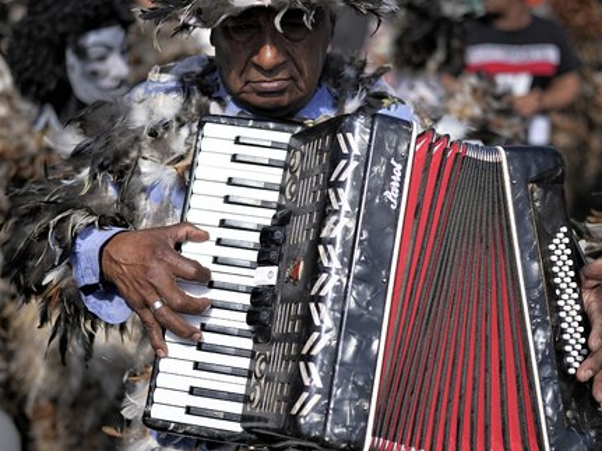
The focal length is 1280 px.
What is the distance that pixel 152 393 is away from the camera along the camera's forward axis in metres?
3.00

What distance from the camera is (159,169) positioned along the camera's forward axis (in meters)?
3.19

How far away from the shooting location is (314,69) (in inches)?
127

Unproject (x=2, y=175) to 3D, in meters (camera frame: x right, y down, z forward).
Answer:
(-1.14, -0.19, 4.86)

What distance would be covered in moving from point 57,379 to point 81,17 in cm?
155

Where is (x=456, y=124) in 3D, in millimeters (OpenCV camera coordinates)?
(427, -277, 3534)

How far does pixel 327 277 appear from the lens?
2.81 meters

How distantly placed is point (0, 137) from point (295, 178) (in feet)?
7.26

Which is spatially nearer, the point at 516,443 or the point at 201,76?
the point at 516,443

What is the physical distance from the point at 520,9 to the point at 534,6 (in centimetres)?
230

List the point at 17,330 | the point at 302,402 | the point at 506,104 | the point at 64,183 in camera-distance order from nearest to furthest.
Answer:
the point at 302,402 → the point at 64,183 → the point at 17,330 → the point at 506,104

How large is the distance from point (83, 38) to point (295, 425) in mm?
2937

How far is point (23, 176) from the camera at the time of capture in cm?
487

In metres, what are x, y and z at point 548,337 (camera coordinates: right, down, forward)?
(0.56, 0.25, 2.88)

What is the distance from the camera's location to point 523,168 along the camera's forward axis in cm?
295

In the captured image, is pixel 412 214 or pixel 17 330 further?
pixel 17 330

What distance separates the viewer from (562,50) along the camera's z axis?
7234mm

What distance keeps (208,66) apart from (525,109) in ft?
12.3

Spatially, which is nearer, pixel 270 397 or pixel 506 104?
pixel 270 397

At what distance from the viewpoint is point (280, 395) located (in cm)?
285

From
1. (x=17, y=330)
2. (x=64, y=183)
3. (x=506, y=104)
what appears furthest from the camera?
(x=506, y=104)

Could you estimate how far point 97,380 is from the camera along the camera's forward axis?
15.5 ft

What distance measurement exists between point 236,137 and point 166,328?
0.49 meters
